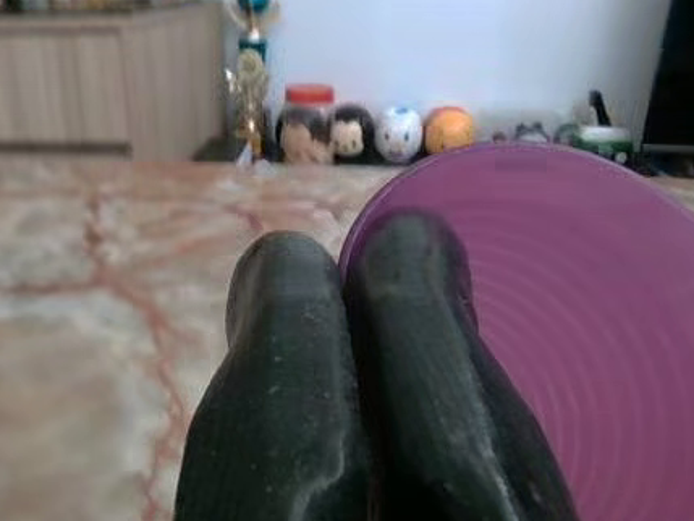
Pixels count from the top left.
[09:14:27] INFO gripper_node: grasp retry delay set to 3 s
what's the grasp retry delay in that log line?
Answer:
3 s
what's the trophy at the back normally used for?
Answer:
rewarding a winner
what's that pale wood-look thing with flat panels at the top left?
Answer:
it looks like a wooden cabinet.
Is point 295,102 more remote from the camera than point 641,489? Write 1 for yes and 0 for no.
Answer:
1
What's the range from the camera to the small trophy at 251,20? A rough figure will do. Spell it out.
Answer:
one hundred forty centimetres
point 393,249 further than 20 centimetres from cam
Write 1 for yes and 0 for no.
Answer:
0
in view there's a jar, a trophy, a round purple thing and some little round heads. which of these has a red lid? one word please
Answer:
jar
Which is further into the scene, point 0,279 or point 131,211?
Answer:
point 131,211
